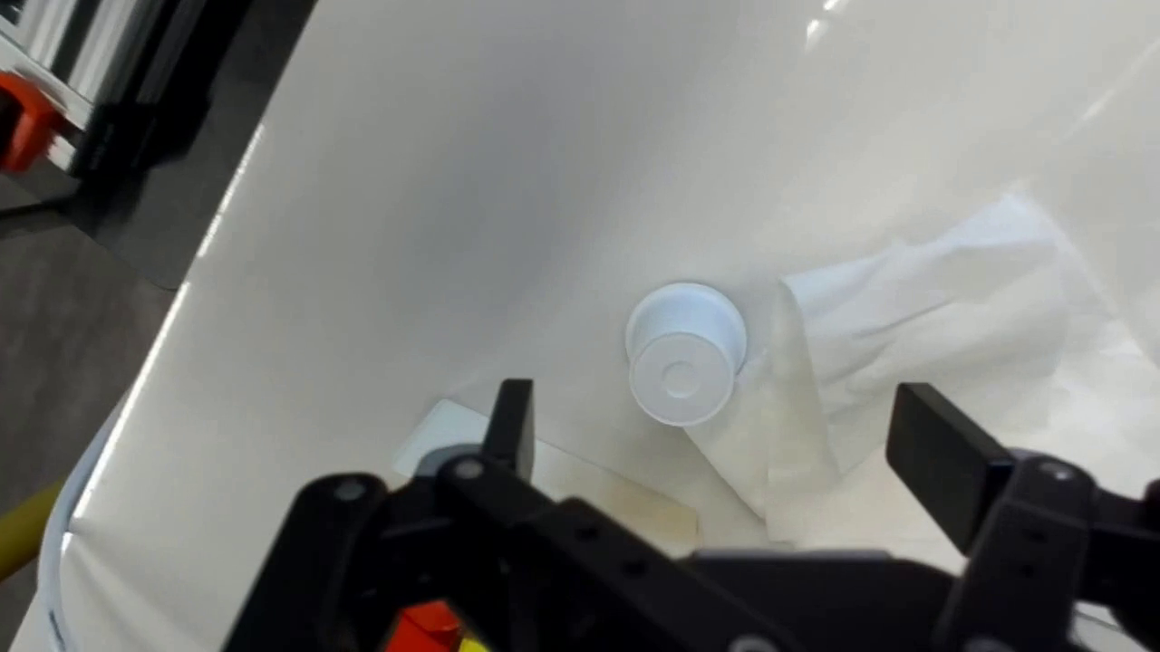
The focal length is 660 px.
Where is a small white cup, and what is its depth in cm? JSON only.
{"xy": [686, 324], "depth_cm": 24.3}
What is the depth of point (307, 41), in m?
0.266
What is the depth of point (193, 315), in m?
0.317
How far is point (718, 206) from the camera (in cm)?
26.3
